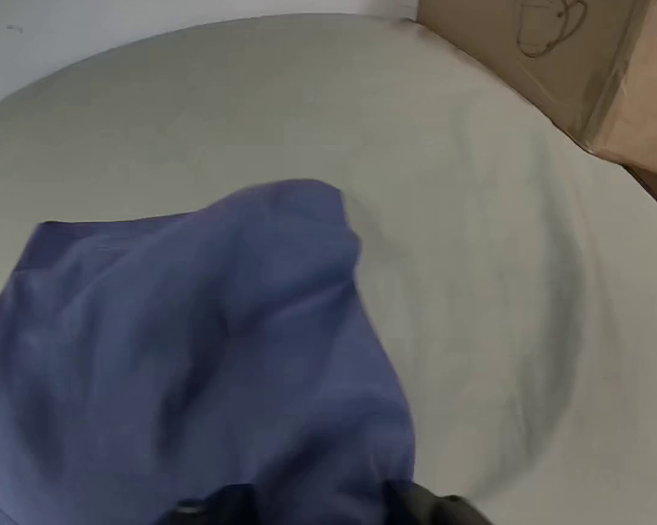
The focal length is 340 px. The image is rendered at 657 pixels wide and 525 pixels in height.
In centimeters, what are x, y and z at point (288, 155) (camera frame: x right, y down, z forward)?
(-2.5, -6.8, 21.4)

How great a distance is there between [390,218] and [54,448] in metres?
0.19

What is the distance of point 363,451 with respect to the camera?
0.10 m

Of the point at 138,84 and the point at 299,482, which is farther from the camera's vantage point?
the point at 138,84

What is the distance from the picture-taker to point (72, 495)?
0.08 m

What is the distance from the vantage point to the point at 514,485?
0.305ft

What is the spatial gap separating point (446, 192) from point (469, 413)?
0.13 meters

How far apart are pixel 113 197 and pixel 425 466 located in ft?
0.74

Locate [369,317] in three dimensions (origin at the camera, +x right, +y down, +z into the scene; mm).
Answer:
(16, 22, 136)

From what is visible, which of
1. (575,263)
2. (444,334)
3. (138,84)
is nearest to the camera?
(444,334)

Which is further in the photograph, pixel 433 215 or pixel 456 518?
pixel 433 215

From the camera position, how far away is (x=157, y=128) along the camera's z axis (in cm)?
25.0

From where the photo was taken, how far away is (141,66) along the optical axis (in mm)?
409

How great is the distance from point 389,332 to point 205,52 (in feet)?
1.54

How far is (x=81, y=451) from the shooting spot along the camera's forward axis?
93mm

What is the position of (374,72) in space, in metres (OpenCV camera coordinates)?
(0.048, -0.205, 0.336)

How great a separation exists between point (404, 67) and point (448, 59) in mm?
113

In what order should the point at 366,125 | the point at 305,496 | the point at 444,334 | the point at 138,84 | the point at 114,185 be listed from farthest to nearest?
the point at 138,84 → the point at 366,125 → the point at 114,185 → the point at 444,334 → the point at 305,496

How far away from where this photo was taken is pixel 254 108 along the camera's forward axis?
0.27 m

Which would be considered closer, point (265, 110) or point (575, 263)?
point (575, 263)

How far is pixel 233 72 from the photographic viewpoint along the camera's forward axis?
0.33 meters

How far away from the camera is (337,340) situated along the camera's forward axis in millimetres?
125

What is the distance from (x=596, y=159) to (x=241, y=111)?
1.101 ft
